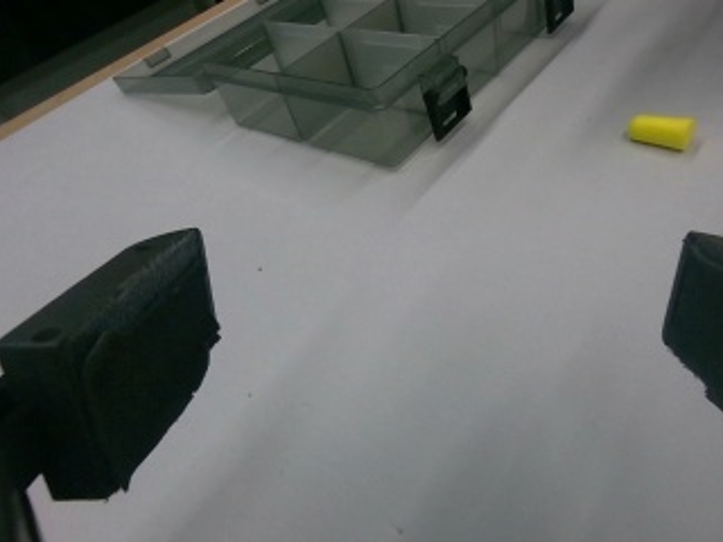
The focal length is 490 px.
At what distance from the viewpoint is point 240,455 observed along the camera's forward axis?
0.501 feet

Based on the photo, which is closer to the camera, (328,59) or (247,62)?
(328,59)

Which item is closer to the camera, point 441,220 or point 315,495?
point 315,495

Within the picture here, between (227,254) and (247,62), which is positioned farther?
(247,62)

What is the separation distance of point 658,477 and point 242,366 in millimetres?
131

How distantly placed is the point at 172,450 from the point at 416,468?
79 mm

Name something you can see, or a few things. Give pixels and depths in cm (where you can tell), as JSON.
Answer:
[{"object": "plug", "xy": [663, 132], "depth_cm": 18.9}, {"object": "box", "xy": [378, 68]}]

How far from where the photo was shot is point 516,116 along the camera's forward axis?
23.8cm

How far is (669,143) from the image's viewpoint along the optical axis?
189mm

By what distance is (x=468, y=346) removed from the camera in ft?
0.514

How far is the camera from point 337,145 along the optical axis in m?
0.248

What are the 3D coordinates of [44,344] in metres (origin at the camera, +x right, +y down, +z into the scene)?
(-0.040, 0.009, 0.065)

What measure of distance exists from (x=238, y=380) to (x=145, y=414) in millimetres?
98

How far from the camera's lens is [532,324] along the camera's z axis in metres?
0.156

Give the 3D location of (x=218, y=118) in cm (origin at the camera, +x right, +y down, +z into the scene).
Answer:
(-9.0, -9.7, 31.9)

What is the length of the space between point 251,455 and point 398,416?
0.151ft

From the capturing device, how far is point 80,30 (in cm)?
167.8

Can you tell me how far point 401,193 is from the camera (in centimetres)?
22.0
